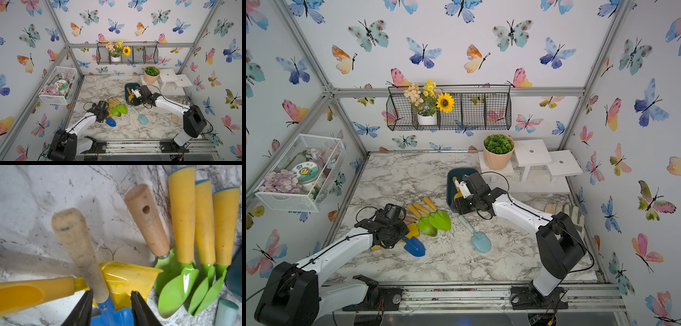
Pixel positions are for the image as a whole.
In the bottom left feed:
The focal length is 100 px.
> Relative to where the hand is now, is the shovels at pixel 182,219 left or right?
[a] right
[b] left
a
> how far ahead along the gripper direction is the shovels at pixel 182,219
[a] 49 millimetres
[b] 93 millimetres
a
